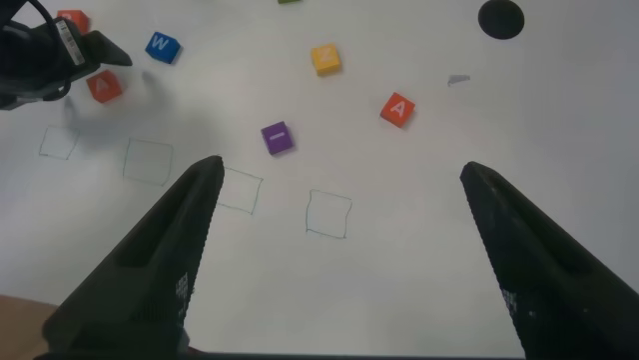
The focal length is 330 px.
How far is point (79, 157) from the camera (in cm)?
39.7
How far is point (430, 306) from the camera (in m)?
0.361
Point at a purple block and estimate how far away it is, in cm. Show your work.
Pixel: (276, 134)
Edge pixels: (272, 125), (282, 151)
Size in the image = sqrt((282 - 272)**2 + (151 - 125)**2) = 28 px
Physical size ~ 3.3 cm
Distance = focal length * physical size / size in the image = 330 * 3.3 / 28 = 38.9 cm
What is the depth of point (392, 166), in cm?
38.9
